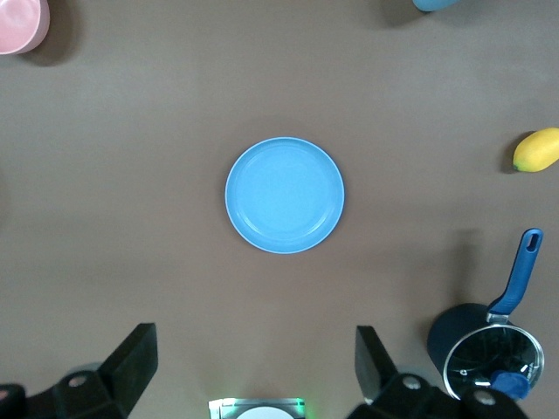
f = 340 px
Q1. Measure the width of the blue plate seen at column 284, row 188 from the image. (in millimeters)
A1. 199 mm.

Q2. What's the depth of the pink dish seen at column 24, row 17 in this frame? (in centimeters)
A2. 51.3 cm.

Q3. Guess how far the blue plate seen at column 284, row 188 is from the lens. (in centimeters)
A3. 58.0 cm.

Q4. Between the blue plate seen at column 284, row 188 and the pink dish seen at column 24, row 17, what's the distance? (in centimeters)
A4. 47.8 cm.

